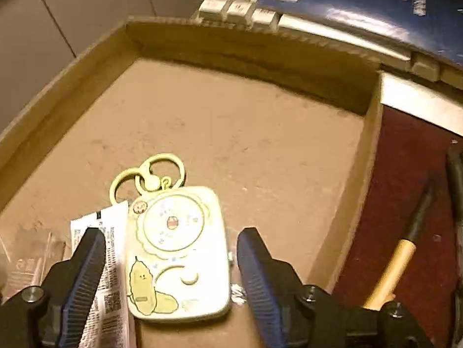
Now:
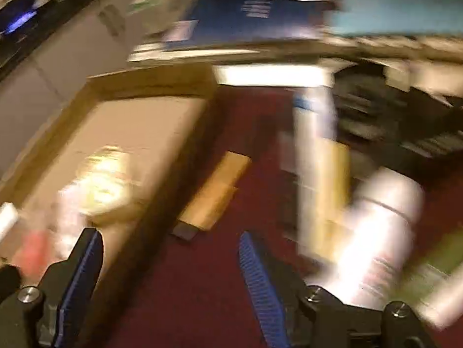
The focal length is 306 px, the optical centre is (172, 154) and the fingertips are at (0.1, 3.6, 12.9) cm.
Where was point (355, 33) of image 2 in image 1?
out of view
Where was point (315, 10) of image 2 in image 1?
out of view
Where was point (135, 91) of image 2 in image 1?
[195, 56]
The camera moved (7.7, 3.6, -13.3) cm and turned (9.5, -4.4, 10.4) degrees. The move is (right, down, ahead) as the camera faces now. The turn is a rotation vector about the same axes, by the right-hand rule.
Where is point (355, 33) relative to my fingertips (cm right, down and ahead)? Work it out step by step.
In image 1: out of view, so can't triangulate
Depth ≈ 22.0 cm
Right of the camera ≈ 16.2 cm
Down from the camera ≈ -10.8 cm
Offset = (right, down, depth) − fingertips = (16.2, -10.8, 22.0) − (0.1, 3.6, 12.9) = (16.1, -14.4, 9.1) cm
Is that point where the fingertips would close? no
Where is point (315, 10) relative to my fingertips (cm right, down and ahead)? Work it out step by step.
In image 1: out of view, so can't triangulate
Depth ≈ 24.1 cm
Right of the camera ≈ 13.4 cm
Down from the camera ≈ -13.5 cm
Offset = (right, down, depth) − fingertips = (13.4, -13.5, 24.1) − (0.1, 3.6, 12.9) = (13.3, -17.1, 11.2) cm
Is that point where the fingertips would close? no
